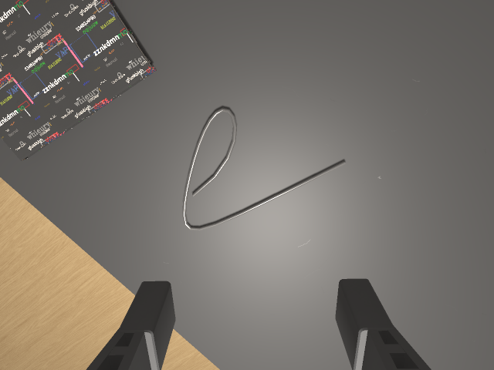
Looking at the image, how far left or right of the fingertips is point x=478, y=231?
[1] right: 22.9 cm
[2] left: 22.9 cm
[1] right: 22.9 cm
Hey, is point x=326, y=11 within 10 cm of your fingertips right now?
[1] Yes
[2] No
[2] No
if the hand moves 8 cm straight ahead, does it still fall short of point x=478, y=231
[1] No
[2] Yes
[2] Yes
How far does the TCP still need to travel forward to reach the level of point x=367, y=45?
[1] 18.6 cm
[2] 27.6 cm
[1] 18.6 cm
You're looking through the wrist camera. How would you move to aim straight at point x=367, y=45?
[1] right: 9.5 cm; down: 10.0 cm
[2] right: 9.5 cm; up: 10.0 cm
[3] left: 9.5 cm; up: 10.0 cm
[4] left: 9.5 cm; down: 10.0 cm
[2] right: 9.5 cm; up: 10.0 cm
